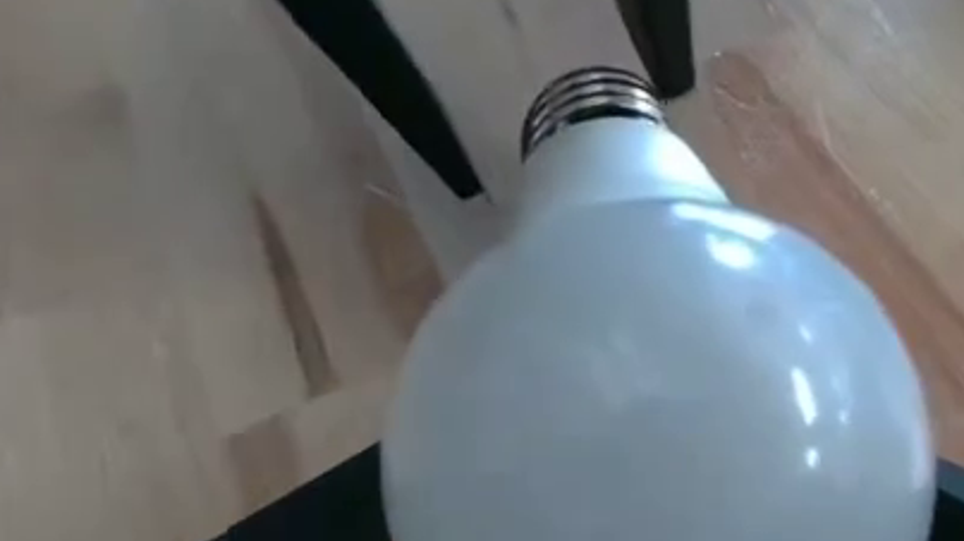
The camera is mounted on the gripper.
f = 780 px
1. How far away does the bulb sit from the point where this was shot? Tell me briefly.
6 centimetres from the camera.
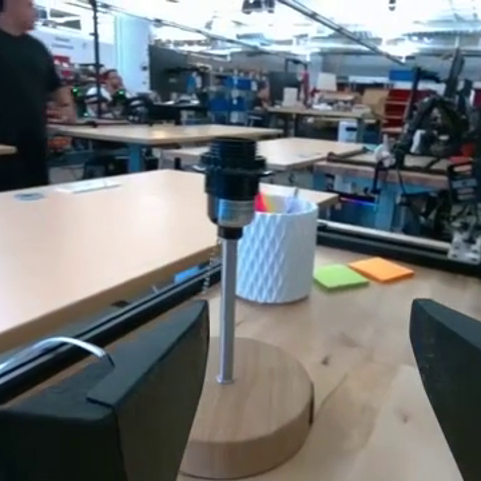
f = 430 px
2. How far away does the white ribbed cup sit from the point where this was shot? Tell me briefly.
53 centimetres from the camera.
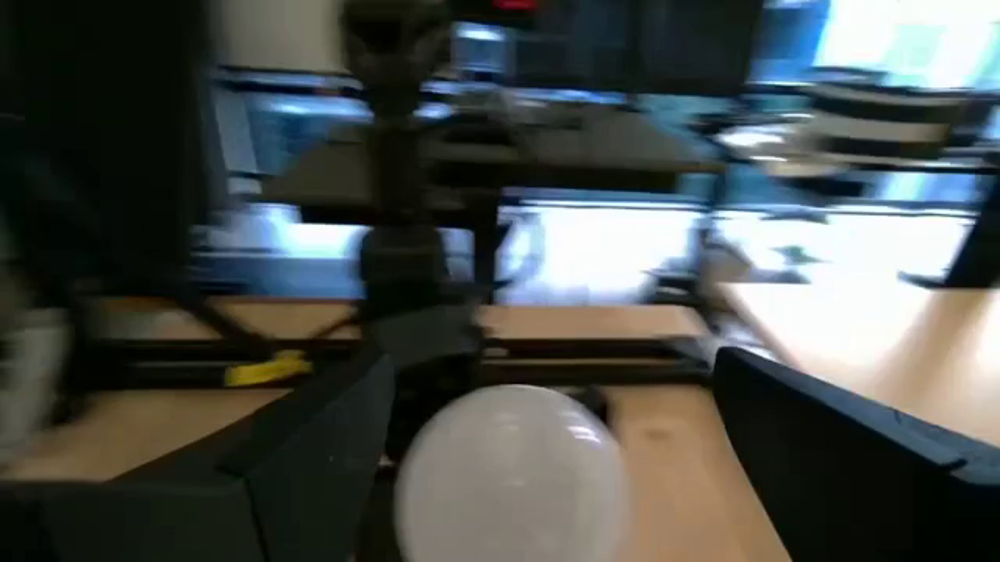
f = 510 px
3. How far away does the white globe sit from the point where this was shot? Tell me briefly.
12 centimetres from the camera.
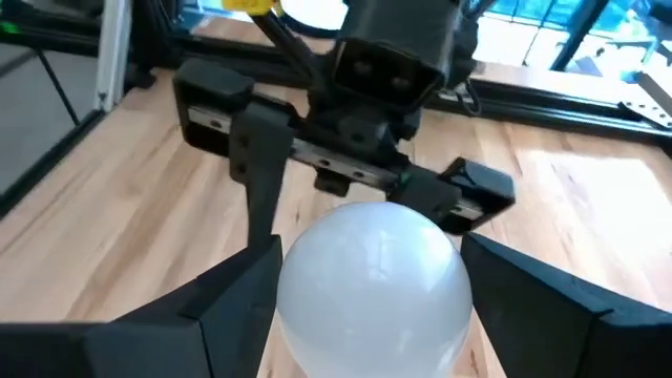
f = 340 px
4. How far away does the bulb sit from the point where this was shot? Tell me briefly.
9 centimetres from the camera.
